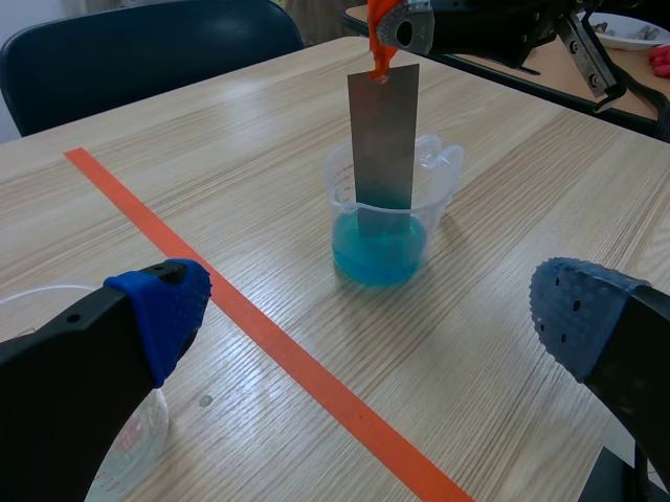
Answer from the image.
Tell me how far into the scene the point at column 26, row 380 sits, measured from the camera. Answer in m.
0.064 metres
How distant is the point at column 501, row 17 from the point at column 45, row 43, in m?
0.537 metres
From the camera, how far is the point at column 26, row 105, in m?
0.482 metres
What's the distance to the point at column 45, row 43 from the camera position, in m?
0.489 metres
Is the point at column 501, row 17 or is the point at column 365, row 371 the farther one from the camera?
the point at column 365, row 371
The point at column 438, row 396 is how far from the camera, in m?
0.263 metres
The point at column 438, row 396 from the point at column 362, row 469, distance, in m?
0.067 metres
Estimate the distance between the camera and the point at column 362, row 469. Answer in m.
0.232 metres
